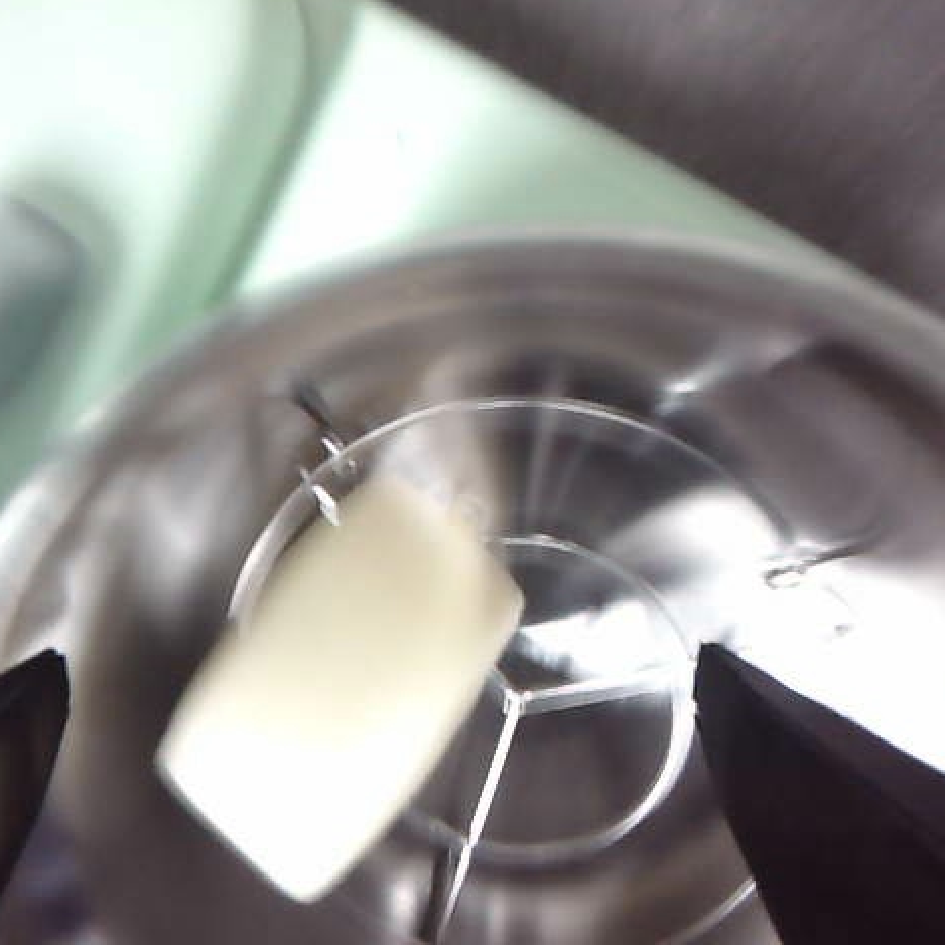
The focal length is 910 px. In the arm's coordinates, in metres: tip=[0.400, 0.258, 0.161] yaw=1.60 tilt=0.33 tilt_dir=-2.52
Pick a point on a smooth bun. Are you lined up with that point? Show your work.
Smooth bun: pixel (347, 686)
Spot straight below the gripper: (400, 653)
Error right in the picture ≈ -0.008 m
Error up in the picture ≈ -0.005 m
Picture right, in the arm's axes = (cos(yaw), sin(yaw)) = (cos(1.60), sin(1.60)) = (-0.029, 1.000)
Picture up, in the arm's axes = (-sin(yaw), cos(yaw)) = (-1.000, -0.029)
Move = error right × picture right + error up × picture up = -0.008 × (-0.029, 1.000) + (-0.005) × (-1.000, -0.029) = (0.005, -0.008) m
Target = tip + move = (0.400, 0.258) + (0.005, -0.008) = (0.405, 0.250) m
Length of the move = √(0.005² + (-0.008)²) = 0.009 m
Lined up (within 0.02 m)? 0.009 < 0.02, so yes
